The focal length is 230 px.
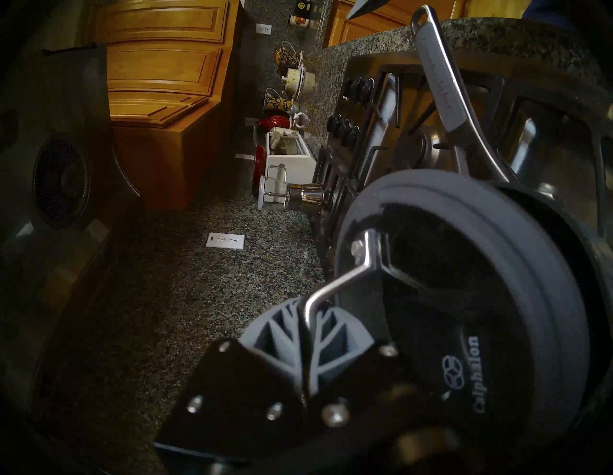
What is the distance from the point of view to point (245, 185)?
41.88 inches

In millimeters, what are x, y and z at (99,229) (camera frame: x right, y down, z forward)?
(-559, -23, 552)

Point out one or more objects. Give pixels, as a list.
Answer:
- lid (464, 298)

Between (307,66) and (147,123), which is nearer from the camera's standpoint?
(147,123)

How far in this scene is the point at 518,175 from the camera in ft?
0.547

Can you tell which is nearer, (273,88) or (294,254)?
(294,254)

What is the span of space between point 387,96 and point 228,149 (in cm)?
124.6

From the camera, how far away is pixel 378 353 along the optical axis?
0.245 ft

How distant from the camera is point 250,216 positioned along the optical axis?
2.839ft

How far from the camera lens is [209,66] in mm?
1212

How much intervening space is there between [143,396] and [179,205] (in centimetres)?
62.1

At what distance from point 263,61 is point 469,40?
72.40 inches

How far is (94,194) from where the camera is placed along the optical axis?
0.548m

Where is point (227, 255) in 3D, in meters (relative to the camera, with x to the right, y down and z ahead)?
(-0.229, 0.051, 0.677)

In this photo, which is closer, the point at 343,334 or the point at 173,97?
the point at 343,334

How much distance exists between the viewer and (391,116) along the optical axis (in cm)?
36.7

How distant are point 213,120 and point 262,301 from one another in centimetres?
98.2

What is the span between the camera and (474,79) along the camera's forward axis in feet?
0.629
